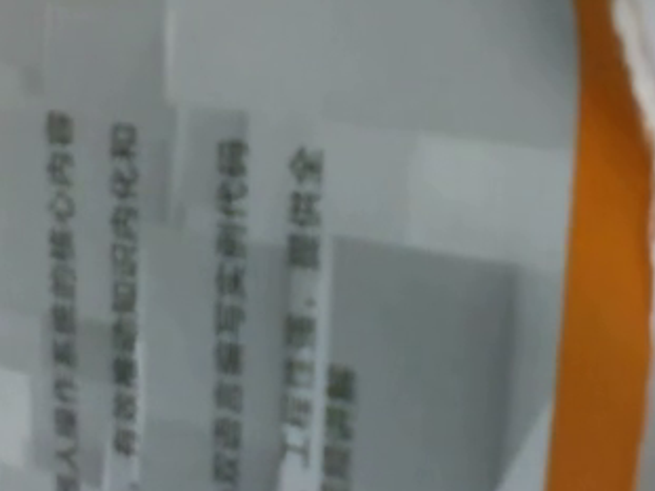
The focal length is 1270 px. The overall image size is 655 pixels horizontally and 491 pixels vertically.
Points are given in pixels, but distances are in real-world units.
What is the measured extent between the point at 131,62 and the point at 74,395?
3.8 centimetres

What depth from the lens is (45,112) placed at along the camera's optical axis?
0.141 metres

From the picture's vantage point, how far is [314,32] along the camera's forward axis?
12.4 cm

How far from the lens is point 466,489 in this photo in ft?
0.404

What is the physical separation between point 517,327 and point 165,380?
0.132 feet

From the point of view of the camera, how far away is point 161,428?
13.9cm

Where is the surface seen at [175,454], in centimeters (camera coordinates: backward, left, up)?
(-13.8, 1.7, -2.3)

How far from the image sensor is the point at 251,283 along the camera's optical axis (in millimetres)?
131

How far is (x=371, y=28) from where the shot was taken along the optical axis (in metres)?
0.122

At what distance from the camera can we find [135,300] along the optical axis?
138mm

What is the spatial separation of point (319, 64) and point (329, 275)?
20 millimetres

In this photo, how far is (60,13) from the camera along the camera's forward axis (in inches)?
5.43

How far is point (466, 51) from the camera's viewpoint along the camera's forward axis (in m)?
0.118

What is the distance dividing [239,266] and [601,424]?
0.131 ft

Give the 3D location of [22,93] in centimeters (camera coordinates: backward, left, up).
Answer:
(-14.2, 3.3, 1.6)

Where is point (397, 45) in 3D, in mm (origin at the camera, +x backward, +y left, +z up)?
(-121, -6, 18)

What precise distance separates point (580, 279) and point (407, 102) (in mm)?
23
